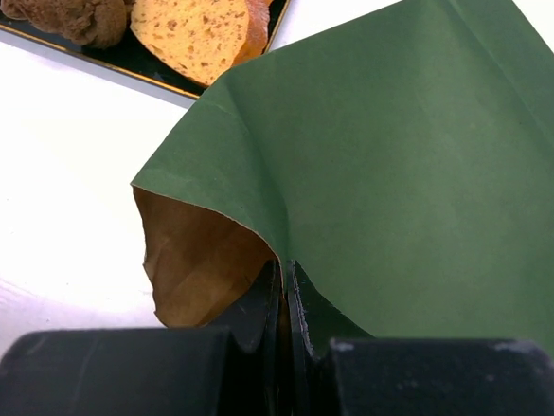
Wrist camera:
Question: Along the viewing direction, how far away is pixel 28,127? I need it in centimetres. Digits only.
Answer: 32.1

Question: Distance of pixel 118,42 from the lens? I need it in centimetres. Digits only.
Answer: 32.1

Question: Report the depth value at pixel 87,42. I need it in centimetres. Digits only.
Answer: 30.3

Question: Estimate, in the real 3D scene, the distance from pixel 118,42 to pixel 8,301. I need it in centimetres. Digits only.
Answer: 22.9

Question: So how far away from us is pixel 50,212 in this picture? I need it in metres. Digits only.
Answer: 0.306

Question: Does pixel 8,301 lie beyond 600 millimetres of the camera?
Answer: no

